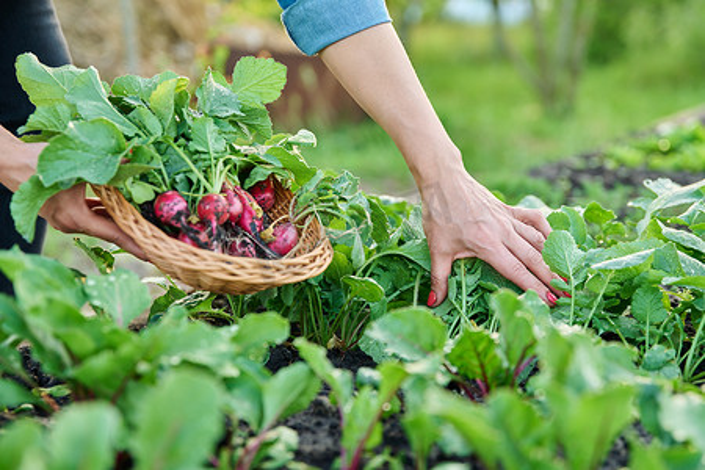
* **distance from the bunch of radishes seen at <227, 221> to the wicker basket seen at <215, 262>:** 10.3 cm
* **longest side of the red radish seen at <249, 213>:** 4.9 cm
